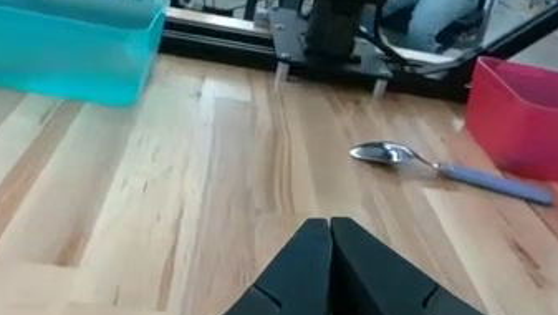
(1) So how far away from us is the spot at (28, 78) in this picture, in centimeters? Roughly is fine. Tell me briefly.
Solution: The estimated depth of the spot at (28, 78) from the camera is 42cm.
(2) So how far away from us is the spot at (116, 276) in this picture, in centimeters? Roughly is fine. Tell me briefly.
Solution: The estimated depth of the spot at (116, 276) from the camera is 27cm.
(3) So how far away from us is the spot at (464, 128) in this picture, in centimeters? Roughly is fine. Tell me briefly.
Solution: The estimated depth of the spot at (464, 128) from the camera is 54cm.
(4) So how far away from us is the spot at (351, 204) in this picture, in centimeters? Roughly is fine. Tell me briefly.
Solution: The estimated depth of the spot at (351, 204) from the camera is 37cm.
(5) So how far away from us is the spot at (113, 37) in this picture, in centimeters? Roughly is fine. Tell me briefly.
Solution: The estimated depth of the spot at (113, 37) from the camera is 41cm.
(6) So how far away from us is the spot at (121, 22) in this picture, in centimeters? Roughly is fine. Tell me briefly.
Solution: The estimated depth of the spot at (121, 22) from the camera is 50cm.
